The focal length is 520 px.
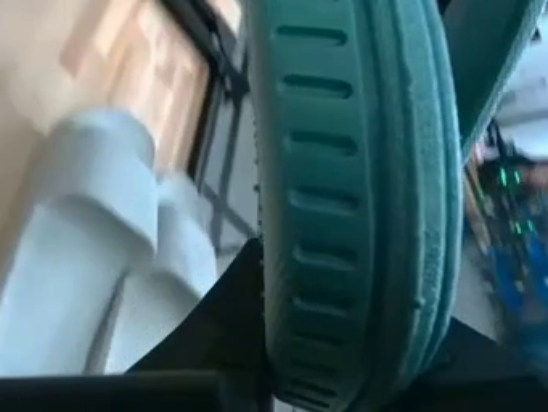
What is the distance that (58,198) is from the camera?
0.35 m

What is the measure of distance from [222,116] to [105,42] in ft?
0.70

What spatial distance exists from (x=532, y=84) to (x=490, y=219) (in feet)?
7.17

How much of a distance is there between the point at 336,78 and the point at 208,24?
72.3 cm

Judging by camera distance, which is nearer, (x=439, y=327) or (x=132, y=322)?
(x=439, y=327)

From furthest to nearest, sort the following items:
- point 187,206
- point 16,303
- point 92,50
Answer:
point 92,50
point 187,206
point 16,303

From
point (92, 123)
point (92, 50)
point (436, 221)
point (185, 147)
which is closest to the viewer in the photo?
point (436, 221)

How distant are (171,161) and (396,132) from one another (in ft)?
1.92

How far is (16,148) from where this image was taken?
0.38 meters

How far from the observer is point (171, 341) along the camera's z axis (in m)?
0.07

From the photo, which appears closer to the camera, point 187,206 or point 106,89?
point 187,206

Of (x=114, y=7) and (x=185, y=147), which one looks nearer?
(x=114, y=7)

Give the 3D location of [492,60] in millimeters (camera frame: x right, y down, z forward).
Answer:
(37, -25, 88)

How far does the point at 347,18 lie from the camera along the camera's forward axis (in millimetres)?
58

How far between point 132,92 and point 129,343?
0.29m

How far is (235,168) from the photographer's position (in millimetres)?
744

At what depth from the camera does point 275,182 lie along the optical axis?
0.06 metres

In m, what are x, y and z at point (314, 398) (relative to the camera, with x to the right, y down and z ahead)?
(0.005, 0.025, 0.071)

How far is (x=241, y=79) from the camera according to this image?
761 mm

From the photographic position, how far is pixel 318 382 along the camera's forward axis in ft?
0.23

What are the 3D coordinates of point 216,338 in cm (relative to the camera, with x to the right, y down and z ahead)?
(-0.7, 1.6, 6.6)

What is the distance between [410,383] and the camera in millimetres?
65

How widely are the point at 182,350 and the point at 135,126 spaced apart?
417mm
